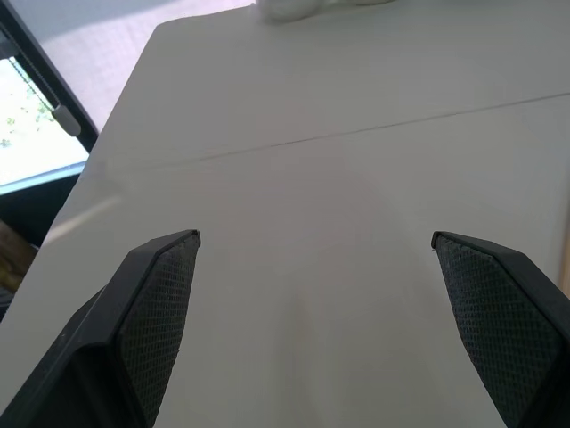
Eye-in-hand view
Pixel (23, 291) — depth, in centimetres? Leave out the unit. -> 25.4
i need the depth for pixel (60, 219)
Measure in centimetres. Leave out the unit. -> 30.3
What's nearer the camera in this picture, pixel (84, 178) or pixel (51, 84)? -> pixel (84, 178)
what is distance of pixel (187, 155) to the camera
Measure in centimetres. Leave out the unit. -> 32.4
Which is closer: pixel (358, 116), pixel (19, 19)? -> pixel (358, 116)
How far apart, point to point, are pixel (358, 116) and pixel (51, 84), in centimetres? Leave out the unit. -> 89.8
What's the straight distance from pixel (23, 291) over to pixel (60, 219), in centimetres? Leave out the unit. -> 7.1
